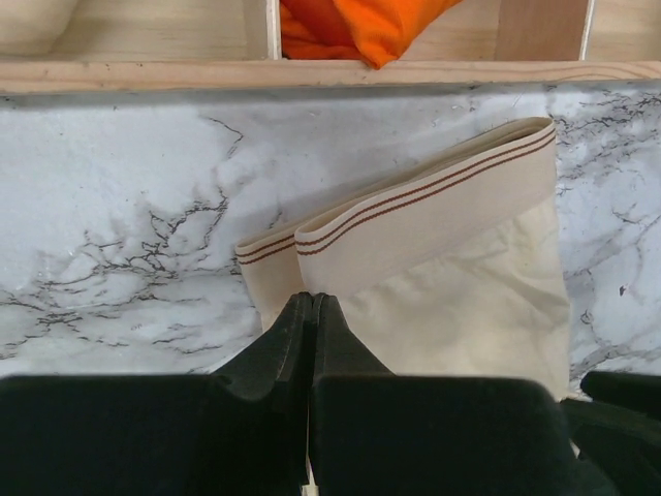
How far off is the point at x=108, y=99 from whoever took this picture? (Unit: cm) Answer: roughly 14.2cm
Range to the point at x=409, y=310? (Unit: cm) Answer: roughly 20.6cm
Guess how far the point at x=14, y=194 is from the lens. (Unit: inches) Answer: roughly 5.6in
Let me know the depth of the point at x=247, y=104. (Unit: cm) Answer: roughly 15.8cm
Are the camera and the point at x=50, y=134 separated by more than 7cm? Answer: yes
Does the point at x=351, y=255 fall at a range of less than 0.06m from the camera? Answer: no
